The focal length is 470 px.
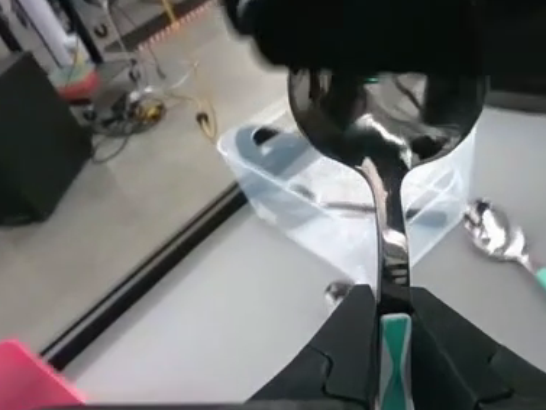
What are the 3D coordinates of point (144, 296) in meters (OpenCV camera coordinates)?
(-0.110, 0.080, 0.428)

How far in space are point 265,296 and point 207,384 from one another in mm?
81

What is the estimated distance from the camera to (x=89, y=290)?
6.182ft

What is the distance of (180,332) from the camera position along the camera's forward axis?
382 mm

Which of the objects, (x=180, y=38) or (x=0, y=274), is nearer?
(x=0, y=274)

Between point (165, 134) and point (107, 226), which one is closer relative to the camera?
point (107, 226)

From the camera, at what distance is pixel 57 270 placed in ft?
6.715

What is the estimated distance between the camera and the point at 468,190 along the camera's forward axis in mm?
362

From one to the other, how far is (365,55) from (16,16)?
3.852 m

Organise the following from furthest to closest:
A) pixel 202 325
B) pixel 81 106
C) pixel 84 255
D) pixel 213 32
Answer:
pixel 213 32 → pixel 81 106 → pixel 84 255 → pixel 202 325

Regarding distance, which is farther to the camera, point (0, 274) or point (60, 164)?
point (60, 164)

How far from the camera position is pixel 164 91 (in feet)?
10.444

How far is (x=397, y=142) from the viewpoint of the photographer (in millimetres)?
99

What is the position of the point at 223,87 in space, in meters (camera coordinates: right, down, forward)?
(-0.288, -0.719, 3.000)

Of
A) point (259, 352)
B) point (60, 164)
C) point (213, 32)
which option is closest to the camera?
point (259, 352)

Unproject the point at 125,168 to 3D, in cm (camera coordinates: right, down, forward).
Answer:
(-74.1, -18.2, 255.7)

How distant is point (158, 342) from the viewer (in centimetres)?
38.1

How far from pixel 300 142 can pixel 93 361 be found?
0.905 ft

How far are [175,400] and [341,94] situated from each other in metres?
0.295

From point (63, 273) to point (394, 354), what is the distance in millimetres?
2126

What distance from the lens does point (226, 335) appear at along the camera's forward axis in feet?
1.198

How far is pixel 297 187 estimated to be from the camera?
1.556ft

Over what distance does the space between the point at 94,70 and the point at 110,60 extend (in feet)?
0.829
